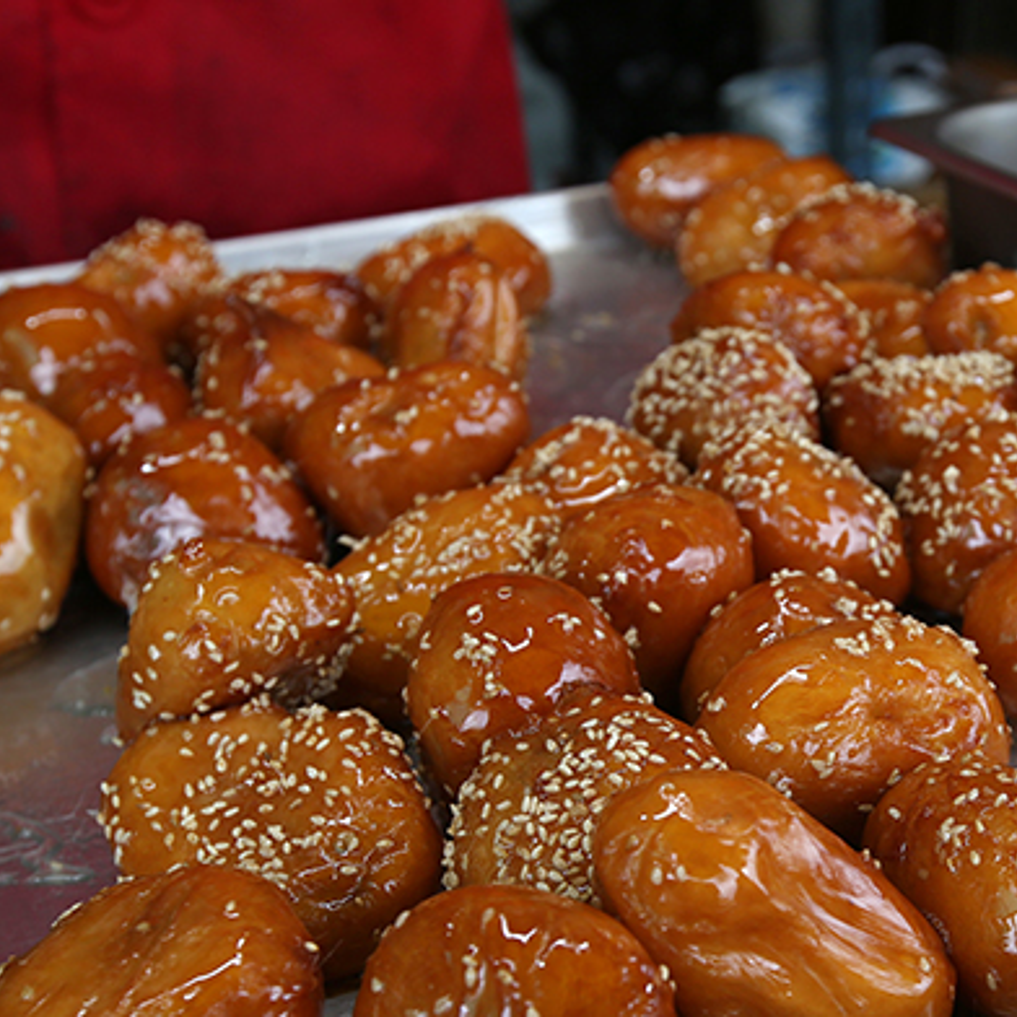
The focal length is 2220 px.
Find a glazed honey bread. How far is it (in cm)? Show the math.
Pixel: (284, 815)
Endpoints: (112, 766), (437, 862)
Size in the image = sqrt((437 - 112)**2 + (862 - 766)**2) = 339 px
True size ~ 8.5 cm
Depth = focal length * true size / size in the image = 2220 * 8.5 / 339 = 55.7 cm
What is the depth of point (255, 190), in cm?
98.5
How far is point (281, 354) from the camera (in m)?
0.727
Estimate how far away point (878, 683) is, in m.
0.563
